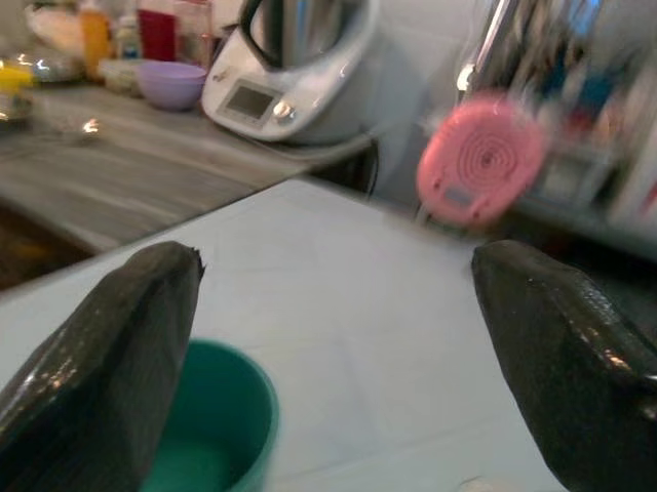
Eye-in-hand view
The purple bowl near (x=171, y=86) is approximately 5.0 inches in width.
